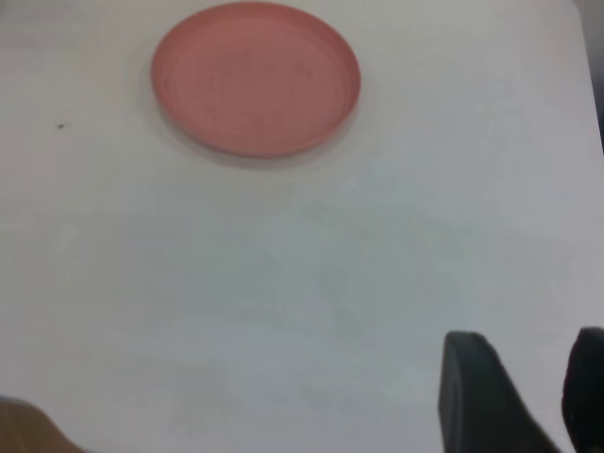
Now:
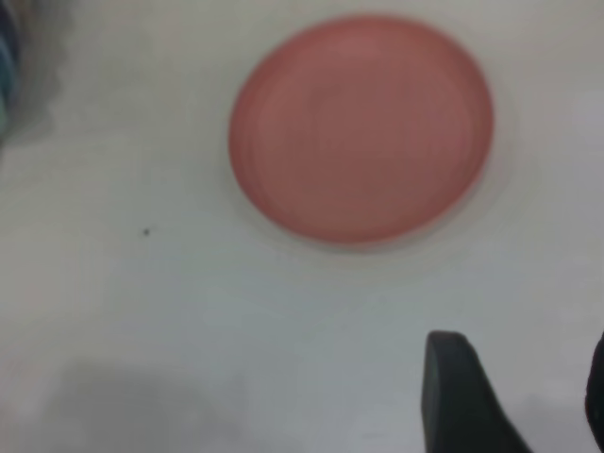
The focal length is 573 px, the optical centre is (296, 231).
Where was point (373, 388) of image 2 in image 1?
[243, 257]
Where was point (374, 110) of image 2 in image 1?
[271, 73]
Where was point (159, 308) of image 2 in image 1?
[64, 183]
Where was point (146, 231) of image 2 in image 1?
[61, 125]
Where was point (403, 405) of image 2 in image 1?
[265, 270]
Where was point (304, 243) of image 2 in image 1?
[202, 153]
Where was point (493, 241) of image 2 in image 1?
[347, 171]
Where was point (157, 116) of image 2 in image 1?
[86, 45]
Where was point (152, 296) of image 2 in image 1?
[58, 173]
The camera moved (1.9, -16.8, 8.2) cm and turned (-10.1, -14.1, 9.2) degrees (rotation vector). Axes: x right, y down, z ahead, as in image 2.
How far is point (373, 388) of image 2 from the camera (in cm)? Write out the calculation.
In image 1: (243, 257)
Lens distortion: small
Without the rotation = (243, 257) rotated by (10.1, 14.1, -9.2) degrees = (381, 152)
Shift in y = 152 − 388 = -236 px
Pixels from centre = 152 − 231 = -79 px
Depth = (focal length × move down − pixels from centre × move ahead) ÷ shift = (573 × (-16.8) − (-79) × 8.2) ÷ (-236) = (-9626.4 − (-647.8)) ÷ (-236) = -8978.6 ÷ (-236) = 38.0 cm
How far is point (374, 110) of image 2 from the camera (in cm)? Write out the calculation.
In image 1: (271, 73)
Lens distortion: small
Without the rotation = (271, 73) rotated by (10.1, 14.1, -9.2) degrees = (380, -51)
Shift in y = -51 − 110 = -161 px
Pixels from centre = -51 − 231 = -282 px
Depth = (focal length × move down − pixels from centre × move ahead) ÷ shift = (573 × (-16.8) − (-282) × 8.2) ÷ (-161) = (-9626.4 − (-2312.4)) ÷ (-161) = -7314 ÷ (-161) = 45.4 cm
